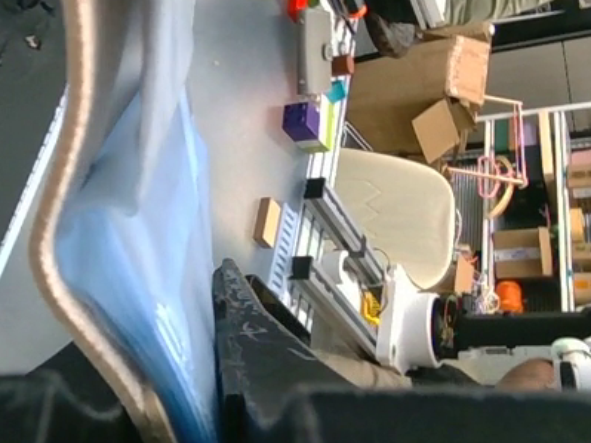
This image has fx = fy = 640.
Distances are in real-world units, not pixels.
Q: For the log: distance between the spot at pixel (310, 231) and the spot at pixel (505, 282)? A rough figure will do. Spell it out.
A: three hundred twenty-eight centimetres
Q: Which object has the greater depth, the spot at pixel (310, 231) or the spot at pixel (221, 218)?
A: the spot at pixel (310, 231)
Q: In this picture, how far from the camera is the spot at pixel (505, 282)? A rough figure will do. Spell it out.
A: three hundred eighty-seven centimetres
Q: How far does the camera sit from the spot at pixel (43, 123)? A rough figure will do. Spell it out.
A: forty-two centimetres
